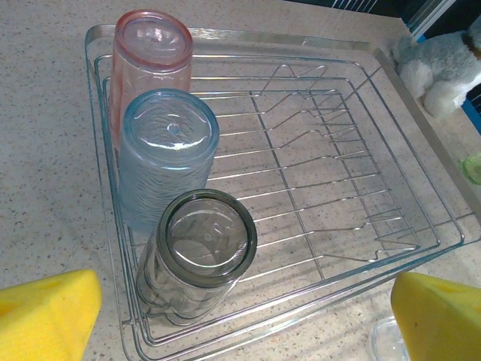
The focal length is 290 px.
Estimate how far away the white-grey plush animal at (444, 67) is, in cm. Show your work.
True span ≈ 14.6 cm
Endpoints: (436, 36), (456, 108)
Span in the image = √((456 - 436)² + (108 - 36)²) = 75 px
Depth = focal length × true span / span in the image = 290 × 14.6 / 75 = 56.5 cm
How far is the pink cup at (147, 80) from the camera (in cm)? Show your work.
True span ≈ 6.5 cm
Endpoints: (110, 78), (189, 83)
Span in the image = √((189 - 110)² + (83 - 78)²) = 79 px
Depth = focal length × true span / span in the image = 290 × 6.5 / 79 = 23.9 cm
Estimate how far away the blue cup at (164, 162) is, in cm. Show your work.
True span ≈ 6.4 cm
Endpoints: (118, 157), (211, 168)
Span in the image = √((211 - 118)² + (168 - 157)²) = 94 px
Depth = focal length × true span / span in the image = 290 × 6.4 / 94 = 19.7 cm
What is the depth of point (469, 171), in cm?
54.4
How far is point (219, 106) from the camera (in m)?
0.43
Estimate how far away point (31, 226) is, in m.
0.29
